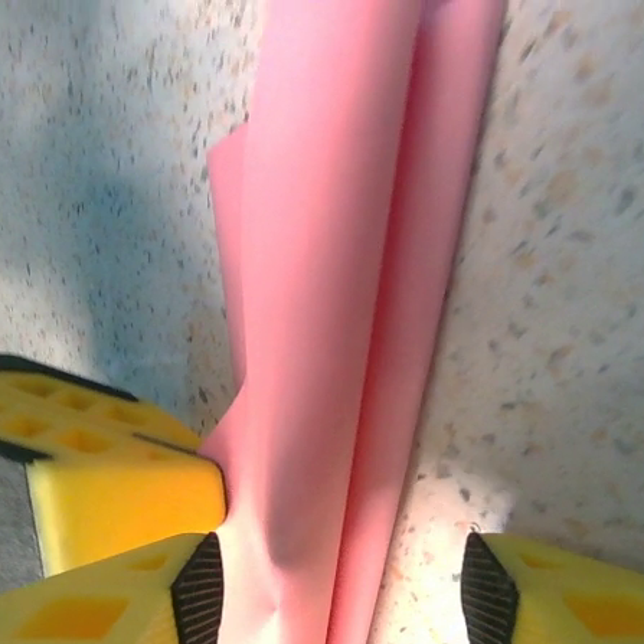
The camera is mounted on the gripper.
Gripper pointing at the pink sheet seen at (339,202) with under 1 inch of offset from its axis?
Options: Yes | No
No

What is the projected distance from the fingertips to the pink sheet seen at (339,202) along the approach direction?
2.3 centimeters

